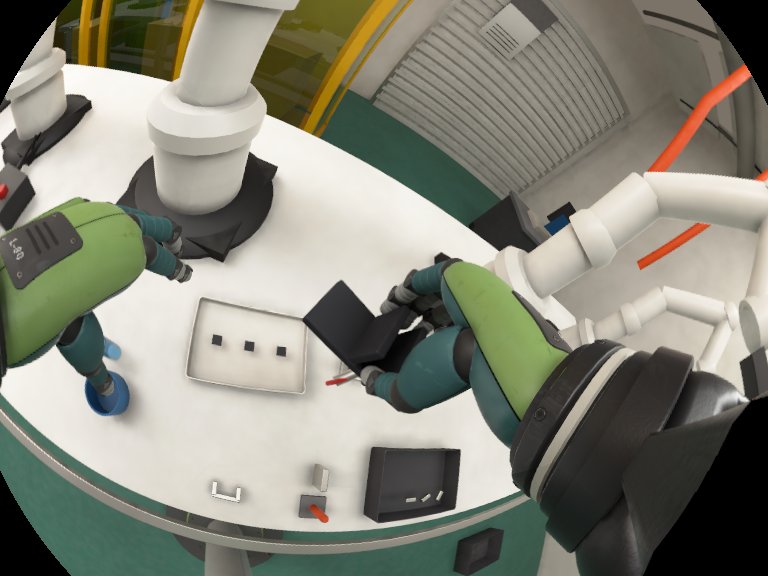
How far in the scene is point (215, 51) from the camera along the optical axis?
0.18m

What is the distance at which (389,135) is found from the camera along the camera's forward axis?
107.44 inches

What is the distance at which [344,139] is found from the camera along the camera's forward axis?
2.18 meters

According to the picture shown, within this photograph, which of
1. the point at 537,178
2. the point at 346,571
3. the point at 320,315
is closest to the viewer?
the point at 320,315

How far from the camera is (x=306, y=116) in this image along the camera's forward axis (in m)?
1.81

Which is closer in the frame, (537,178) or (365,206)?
(365,206)

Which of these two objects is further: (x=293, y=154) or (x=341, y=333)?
(x=293, y=154)

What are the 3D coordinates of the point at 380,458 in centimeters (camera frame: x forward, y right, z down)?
(41.8, -0.7, 32.8)

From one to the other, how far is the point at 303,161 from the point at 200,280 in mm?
473

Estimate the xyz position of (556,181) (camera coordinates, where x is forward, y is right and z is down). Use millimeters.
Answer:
(3445, 2964, -1830)

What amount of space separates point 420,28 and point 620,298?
406.9 cm

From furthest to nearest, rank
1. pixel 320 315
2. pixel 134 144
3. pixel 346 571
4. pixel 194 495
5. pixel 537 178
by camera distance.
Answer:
pixel 537 178, pixel 346 571, pixel 134 144, pixel 194 495, pixel 320 315

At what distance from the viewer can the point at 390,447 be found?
482 millimetres

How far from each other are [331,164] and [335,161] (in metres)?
0.03

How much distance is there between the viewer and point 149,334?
0.31 m

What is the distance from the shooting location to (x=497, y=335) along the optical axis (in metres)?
0.08

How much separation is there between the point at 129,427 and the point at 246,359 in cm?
26.9

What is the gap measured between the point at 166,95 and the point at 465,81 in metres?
3.52

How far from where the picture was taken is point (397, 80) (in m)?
2.59

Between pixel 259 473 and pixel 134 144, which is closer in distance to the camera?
pixel 259 473

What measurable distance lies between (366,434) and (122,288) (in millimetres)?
503

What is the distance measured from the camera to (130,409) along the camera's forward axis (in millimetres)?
240

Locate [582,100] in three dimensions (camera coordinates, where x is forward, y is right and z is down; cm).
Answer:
(215.5, 283.1, -267.4)
